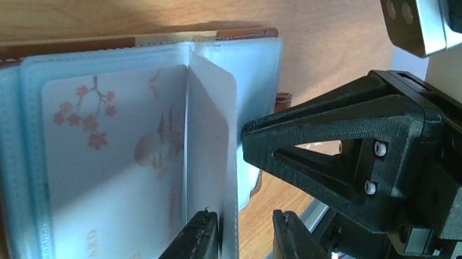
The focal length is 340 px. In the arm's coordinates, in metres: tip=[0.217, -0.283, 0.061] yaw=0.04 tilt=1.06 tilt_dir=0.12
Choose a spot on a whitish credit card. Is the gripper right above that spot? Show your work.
Whitish credit card: at (100, 164)
Spot straight below the gripper: (225, 220)
Gap right in the image ≈ -0.012 m
Gap up in the image ≈ 0.014 m
Image right, in the arm's axes = (cos(yaw), sin(yaw)) = (cos(0.04), sin(0.04)) = (0.999, 0.040)
Image up, in the arm's axes = (-sin(yaw), cos(yaw)) = (-0.040, 0.999)
Move = gap right × image right + gap up × image up = -0.012 × (0.999, 0.040) + 0.014 × (-0.040, 0.999) = (-0.013, 0.014) m
New position = tip + move = (0.217, -0.283) + (-0.013, 0.014) = (0.204, -0.269) m
Length of the move = √((-0.013)² + 0.014²) = 0.019 m
Lined up (within 0.02 m)? 0.019 < 0.02, so yes
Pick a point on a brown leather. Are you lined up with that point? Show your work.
Brown leather: at (246, 35)
Spot straight below the gripper: (225, 220)
Gap right in the image ≈ 0.080 m
Gap up in the image ≈ 0.039 m
Image right, in the arm's axes = (cos(yaw), sin(yaw)) = (cos(0.04), sin(0.04)) = (0.999, 0.040)
Image up, in the arm's axes = (-sin(yaw), cos(yaw)) = (-0.040, 0.999)
Move = gap right × image right + gap up × image up = 0.080 × (0.999, 0.040) + 0.039 × (-0.040, 0.999) = (0.078, 0.042) m
New position = tip + move = (0.217, -0.283) + (0.078, 0.042) = (0.295, -0.241) m
Length of the move = √(0.078² + 0.042²) = 0.089 m
Lined up (within 0.02 m)? 0.089 ≥ 0.02, so no
